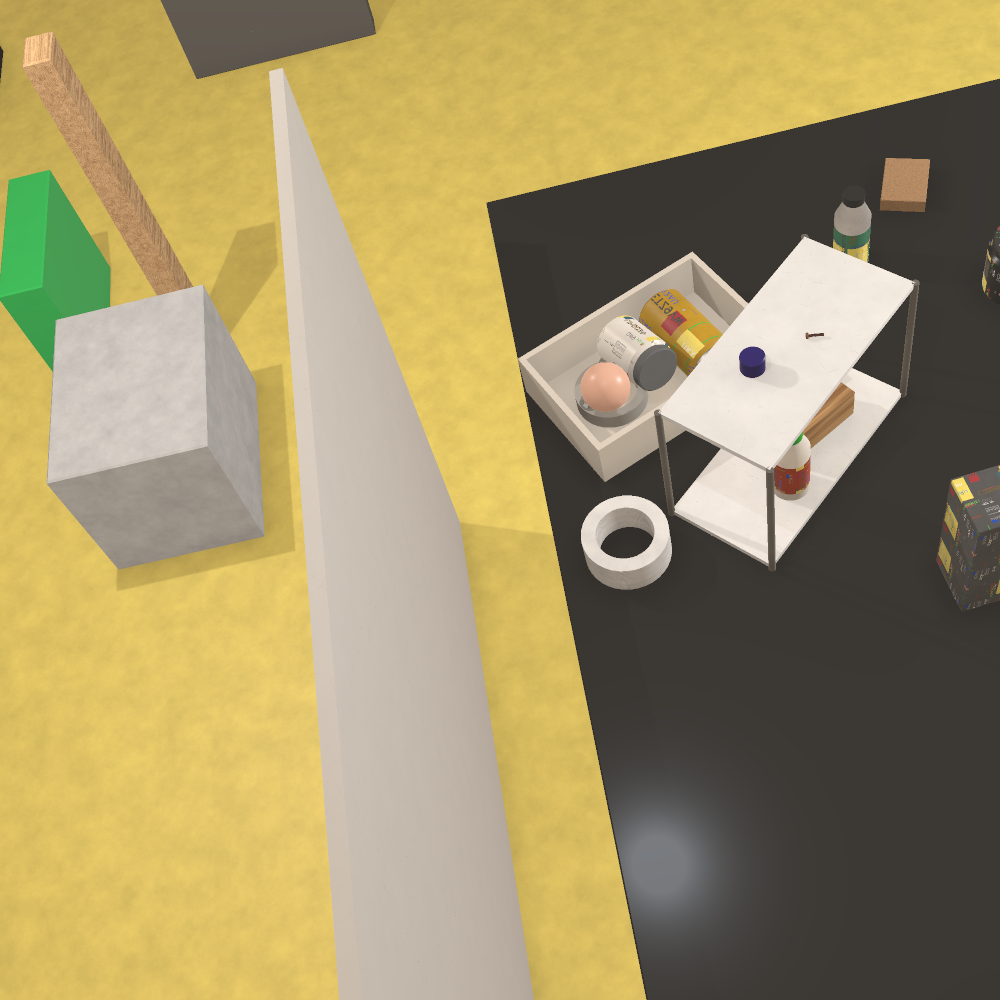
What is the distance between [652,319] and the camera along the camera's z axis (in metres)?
1.871

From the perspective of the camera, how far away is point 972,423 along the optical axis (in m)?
1.763

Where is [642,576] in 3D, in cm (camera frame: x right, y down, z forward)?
(18.1, 9.7, 169.9)

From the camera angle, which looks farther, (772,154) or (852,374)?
(772,154)

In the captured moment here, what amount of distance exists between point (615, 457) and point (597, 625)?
9.26 inches

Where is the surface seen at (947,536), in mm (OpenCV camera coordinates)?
(531, 43, 1588)

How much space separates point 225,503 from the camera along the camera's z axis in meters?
2.860

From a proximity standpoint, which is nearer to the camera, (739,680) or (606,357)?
(739,680)

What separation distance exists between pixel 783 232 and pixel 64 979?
73.72 inches

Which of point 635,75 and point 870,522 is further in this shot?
point 635,75

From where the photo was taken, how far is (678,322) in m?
1.845

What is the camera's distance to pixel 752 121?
341.4 cm

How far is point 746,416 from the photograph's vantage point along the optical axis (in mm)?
1560

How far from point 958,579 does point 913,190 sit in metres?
0.668

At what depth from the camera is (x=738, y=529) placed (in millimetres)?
1732

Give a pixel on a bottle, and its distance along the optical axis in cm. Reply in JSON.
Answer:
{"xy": [853, 224], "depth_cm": 184.8}

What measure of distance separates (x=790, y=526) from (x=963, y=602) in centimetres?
23.4

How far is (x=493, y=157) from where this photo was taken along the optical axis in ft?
11.529
